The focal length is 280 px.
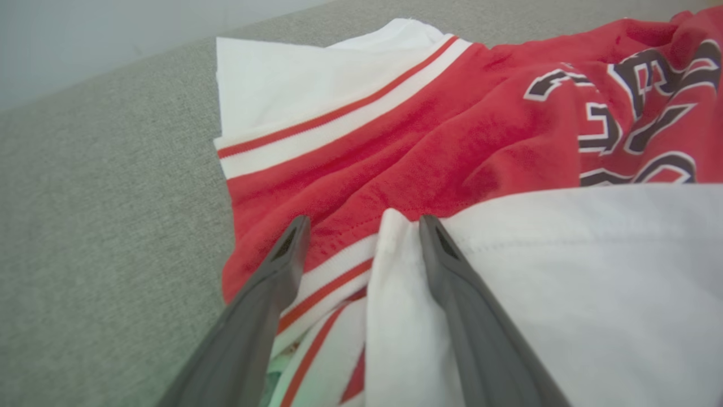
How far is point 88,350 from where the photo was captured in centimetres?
9.8

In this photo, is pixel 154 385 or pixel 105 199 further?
pixel 105 199

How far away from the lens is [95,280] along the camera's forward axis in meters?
0.112

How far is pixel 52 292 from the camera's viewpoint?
0.356ft

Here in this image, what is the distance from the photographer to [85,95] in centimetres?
18.8

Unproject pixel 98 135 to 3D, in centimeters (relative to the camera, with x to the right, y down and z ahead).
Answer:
(-15.7, -3.7, 16.2)

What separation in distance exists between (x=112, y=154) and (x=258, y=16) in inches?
11.19

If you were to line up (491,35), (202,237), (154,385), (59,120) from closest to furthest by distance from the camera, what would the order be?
(154,385) → (202,237) → (59,120) → (491,35)

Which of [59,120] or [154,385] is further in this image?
[59,120]

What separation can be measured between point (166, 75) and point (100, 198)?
0.114m

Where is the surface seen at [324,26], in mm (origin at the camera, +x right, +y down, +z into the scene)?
(-34, -161, 261)

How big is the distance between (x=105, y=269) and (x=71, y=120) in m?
0.124

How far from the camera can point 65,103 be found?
182mm

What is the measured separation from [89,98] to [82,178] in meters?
0.085

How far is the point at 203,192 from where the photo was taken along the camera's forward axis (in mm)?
140

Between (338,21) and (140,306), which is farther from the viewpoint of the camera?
(338,21)

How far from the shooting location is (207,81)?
19.8cm

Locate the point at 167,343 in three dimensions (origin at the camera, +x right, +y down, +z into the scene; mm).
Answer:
(-72, 55, 102)

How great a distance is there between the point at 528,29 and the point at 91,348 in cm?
39.4

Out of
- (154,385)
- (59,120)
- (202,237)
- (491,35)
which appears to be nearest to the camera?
(154,385)

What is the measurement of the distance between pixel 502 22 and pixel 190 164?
0.316 meters

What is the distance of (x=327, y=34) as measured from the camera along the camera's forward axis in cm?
25.0

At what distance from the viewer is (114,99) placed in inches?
7.24
